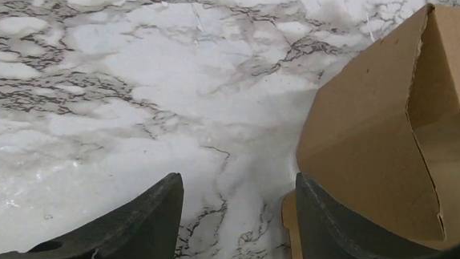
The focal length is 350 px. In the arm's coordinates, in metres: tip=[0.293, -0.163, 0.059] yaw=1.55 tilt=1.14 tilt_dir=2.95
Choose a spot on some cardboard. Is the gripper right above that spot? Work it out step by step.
Cardboard: at (439, 104)
Where the gripper would land: (212, 189)
Offset right in the image: about 0.072 m
Offset up in the image: about 0.030 m
Image right, in the arm's axes = (cos(yaw), sin(yaw)) = (cos(1.55), sin(1.55)) = (0.021, 1.000)
Image up, in the arm's axes = (-sin(yaw), cos(yaw)) = (-1.000, 0.021)
Move = offset right * image right + offset up * image up = 0.072 * (0.021, 1.000) + 0.030 * (-1.000, 0.021) = (-0.028, 0.073) m
New position = tip + move = (0.293, -0.163) + (-0.028, 0.073) = (0.265, -0.090) m
Length of the move = sqrt((-0.028)^2 + 0.073^2) = 0.078 m
Lined up (within 0.02 m)? 0.078 >= 0.02, so no
